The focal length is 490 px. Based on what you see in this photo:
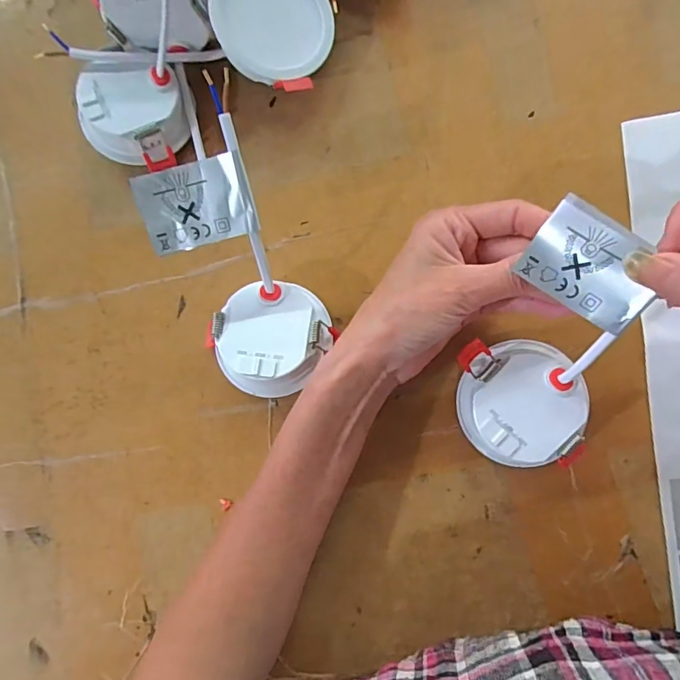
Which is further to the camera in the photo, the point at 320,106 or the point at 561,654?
the point at 320,106

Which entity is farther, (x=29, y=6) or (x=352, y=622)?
(x=29, y=6)

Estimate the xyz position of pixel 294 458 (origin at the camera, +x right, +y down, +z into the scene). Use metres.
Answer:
(-0.023, 0.061, 0.253)

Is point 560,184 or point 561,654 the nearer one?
point 561,654

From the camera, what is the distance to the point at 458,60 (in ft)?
1.02

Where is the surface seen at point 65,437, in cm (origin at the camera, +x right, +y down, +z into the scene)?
(-18.3, 6.5, 32.6)

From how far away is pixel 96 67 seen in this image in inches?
11.73

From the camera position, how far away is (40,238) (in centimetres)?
33.3

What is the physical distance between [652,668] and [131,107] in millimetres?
379

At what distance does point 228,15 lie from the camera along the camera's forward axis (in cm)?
28.1

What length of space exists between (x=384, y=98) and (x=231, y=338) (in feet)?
0.60

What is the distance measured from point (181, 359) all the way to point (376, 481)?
14.9 centimetres

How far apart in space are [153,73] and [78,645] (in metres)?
0.37

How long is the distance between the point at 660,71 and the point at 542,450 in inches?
9.38

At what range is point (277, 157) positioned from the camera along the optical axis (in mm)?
317

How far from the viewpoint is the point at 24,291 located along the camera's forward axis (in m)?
0.33

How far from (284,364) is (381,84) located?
0.625 feet

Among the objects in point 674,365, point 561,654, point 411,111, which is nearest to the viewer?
point 561,654

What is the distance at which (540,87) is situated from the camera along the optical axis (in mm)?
302

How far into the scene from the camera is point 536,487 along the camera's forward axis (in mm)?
290

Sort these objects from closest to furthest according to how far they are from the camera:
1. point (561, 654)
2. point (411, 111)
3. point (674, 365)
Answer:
point (561, 654) → point (674, 365) → point (411, 111)

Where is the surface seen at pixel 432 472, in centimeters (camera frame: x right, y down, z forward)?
(5.6, 8.0, 29.9)

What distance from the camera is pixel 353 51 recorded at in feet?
1.03
